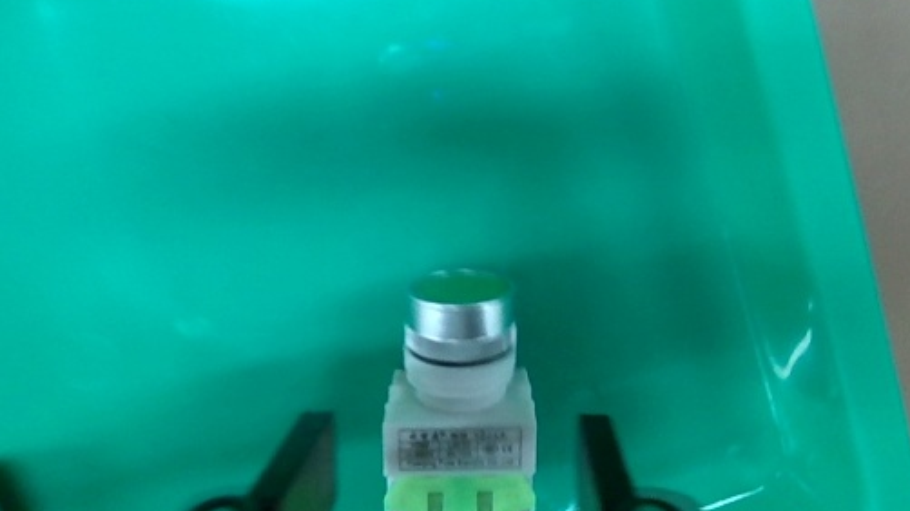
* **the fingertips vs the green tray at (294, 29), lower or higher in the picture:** Lower
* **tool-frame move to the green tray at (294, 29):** Left by 2 inches, then up by 4 inches, then forward by 1 inch
